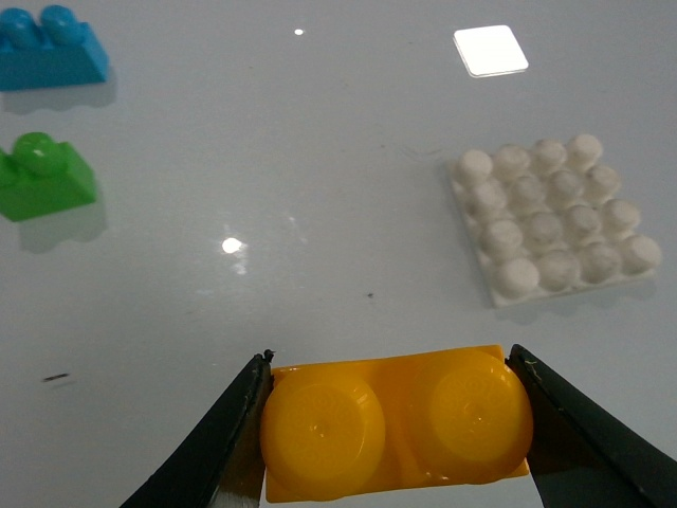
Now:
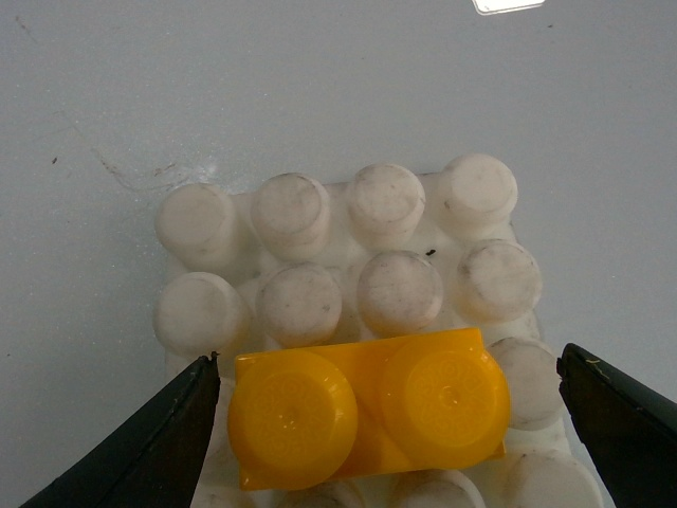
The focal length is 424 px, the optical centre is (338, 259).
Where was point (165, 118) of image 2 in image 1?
[424, 122]
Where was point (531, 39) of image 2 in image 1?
[596, 90]
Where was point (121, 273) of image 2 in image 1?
[423, 190]
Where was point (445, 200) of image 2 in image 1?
[578, 155]
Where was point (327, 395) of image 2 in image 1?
moved
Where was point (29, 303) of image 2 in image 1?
[382, 202]
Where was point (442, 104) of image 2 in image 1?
[558, 119]
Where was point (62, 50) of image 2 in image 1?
[361, 89]
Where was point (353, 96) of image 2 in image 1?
[514, 115]
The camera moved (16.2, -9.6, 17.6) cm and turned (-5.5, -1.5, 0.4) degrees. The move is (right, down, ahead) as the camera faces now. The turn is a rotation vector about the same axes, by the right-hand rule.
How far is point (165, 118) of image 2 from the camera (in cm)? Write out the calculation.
Same point in image 1: (424, 122)
Lens distortion: small
Corrected for the turn = (424, 122) rotated by (5.5, 1.5, -0.4) degrees = (438, 74)
Parallax in x = 438 - 165 = 273 px
Pixels from centre = 438 - 338 = 100 px
Depth = (focal length * move right - pixels from centre * move ahead) / parallax = (424 * 16.2 - 100 * 17.6) / 273 = (6868.8 - 1760) / 273 = 5108.8 / 273 = 18.7 cm
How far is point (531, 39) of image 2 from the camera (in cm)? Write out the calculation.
Same point in image 1: (596, 90)
Lens distortion: small
Corrected for the turn = (596, 90) rotated by (5.5, 1.5, -0.4) degrees = (622, 35)
Parallax in x = 622 - 531 = 91 px
Pixels from centre = 622 - 338 = 284 px
Depth = (focal length * move right - pixels from centre * move ahead) / parallax = (424 * 16.2 - 284 * 17.6) / 91 = (6868.8 - 4998.4) / 91 = 1870.4 / 91 = 20.6 cm
